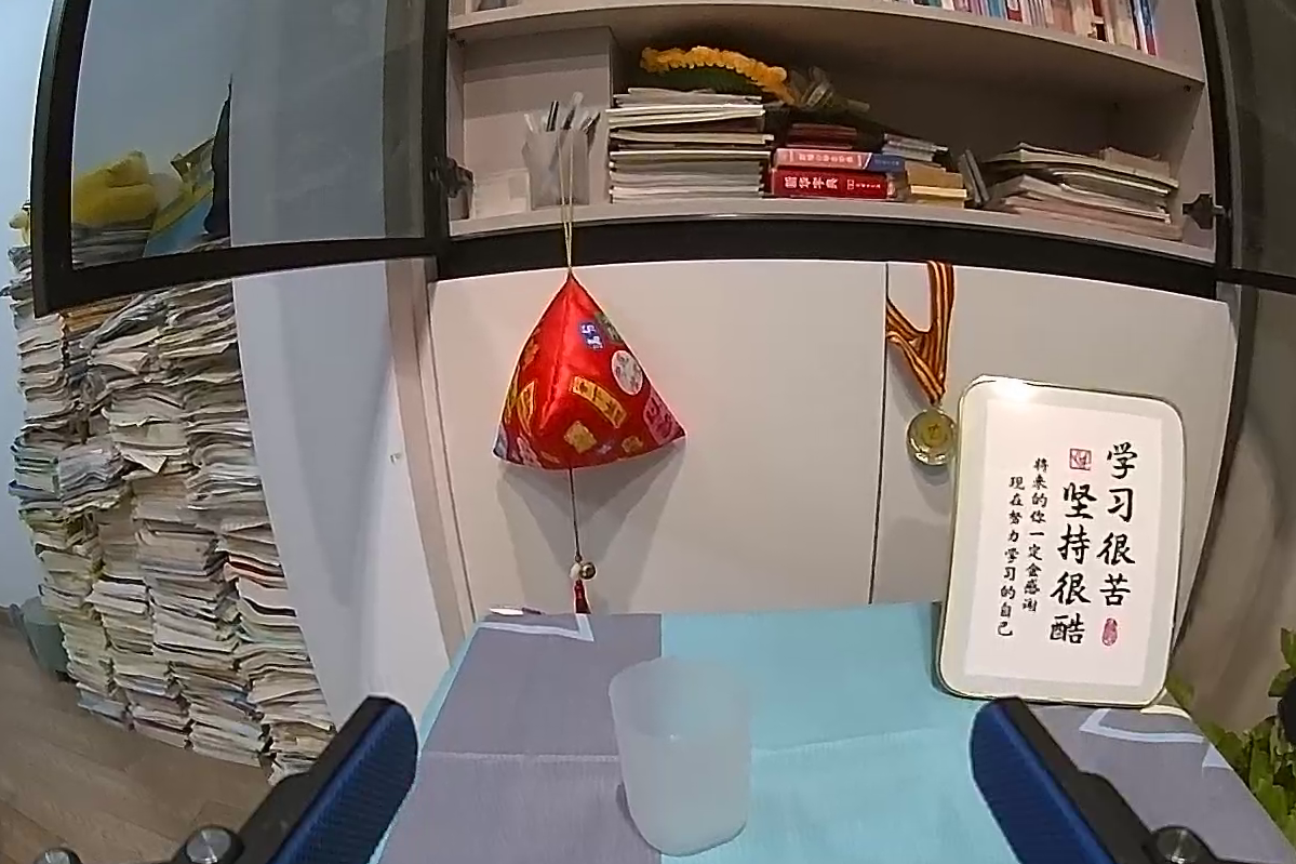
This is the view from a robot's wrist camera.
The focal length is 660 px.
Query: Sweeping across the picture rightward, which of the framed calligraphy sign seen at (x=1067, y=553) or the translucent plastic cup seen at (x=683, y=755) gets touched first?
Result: the translucent plastic cup
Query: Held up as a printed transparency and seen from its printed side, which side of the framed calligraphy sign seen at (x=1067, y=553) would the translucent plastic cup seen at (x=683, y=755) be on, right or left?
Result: left
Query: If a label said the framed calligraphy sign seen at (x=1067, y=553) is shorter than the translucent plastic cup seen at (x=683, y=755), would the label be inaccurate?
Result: yes
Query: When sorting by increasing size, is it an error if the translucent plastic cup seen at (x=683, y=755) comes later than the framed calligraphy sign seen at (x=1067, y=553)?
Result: yes
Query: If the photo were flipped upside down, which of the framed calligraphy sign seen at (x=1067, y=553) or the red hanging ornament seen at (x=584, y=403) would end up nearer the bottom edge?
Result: the red hanging ornament
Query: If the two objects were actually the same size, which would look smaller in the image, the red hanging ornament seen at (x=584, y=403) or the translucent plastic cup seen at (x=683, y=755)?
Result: the red hanging ornament
